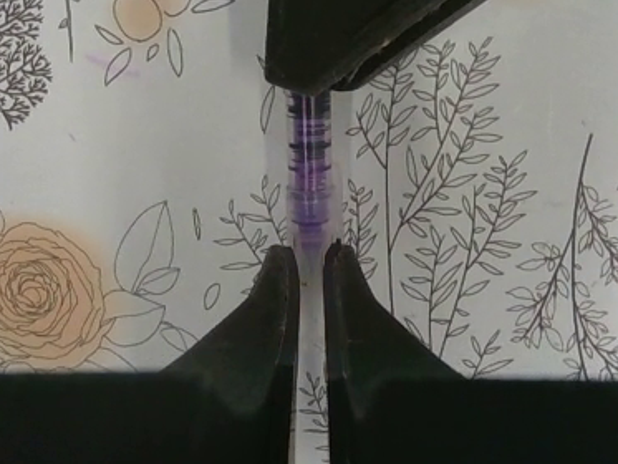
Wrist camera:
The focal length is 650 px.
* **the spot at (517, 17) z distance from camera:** 14.3 centimetres.
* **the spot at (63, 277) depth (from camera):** 17.0 centimetres.
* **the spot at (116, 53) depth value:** 15.5 centimetres.
